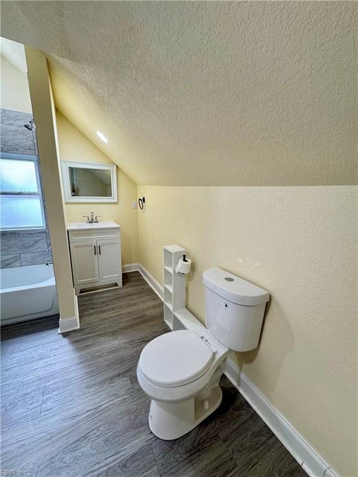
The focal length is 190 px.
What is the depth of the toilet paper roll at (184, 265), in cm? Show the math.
Edges: (175, 267), (190, 266)
Physical size ≈ 13.2 cm
Size in pixels = √((190 - 175)² + (267 - 266)²) = 15 px
Depth = focal length × physical size / size in pixels = 190 × 13.2 / 15 = 167.2 cm
